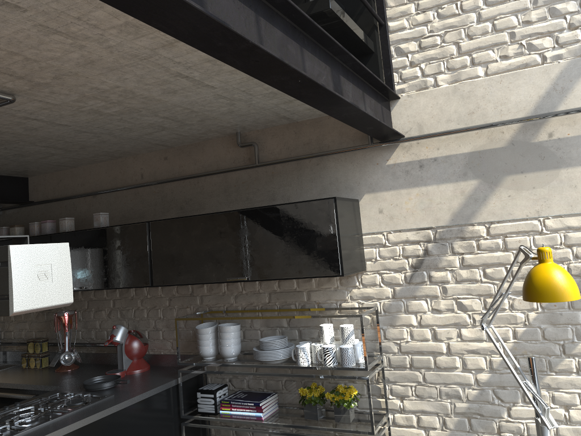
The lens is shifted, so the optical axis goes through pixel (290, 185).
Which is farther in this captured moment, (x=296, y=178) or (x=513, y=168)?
(x=296, y=178)

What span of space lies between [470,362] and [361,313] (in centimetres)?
63

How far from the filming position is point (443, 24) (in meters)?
2.85

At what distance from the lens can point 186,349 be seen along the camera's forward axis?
3.50m

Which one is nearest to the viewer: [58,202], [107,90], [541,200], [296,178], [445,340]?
[107,90]

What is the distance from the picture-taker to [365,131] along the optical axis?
265cm

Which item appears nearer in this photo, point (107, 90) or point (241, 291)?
point (107, 90)

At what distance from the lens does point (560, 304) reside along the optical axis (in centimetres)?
250

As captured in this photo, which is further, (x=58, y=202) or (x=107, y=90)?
(x=58, y=202)

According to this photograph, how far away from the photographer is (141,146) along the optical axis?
139 inches

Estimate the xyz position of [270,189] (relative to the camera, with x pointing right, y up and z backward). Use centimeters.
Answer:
(-13, -3, -328)

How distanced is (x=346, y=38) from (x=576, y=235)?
5.02ft

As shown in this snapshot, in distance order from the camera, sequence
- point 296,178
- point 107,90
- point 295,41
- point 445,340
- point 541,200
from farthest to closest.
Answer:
1. point 296,178
2. point 445,340
3. point 541,200
4. point 107,90
5. point 295,41

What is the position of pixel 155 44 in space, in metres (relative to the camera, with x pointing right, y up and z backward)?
(-0.50, 0.52, -1.86)

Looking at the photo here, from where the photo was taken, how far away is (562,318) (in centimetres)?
250

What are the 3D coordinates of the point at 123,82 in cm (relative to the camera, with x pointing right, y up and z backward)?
(-74, 46, -223)

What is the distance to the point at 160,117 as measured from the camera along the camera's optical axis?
2.84 metres

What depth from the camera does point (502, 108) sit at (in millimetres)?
2684

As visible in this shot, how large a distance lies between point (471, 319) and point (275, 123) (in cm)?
163

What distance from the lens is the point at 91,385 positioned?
302 centimetres

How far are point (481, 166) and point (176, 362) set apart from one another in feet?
7.90

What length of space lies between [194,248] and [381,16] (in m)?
1.79

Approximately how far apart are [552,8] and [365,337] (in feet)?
6.47
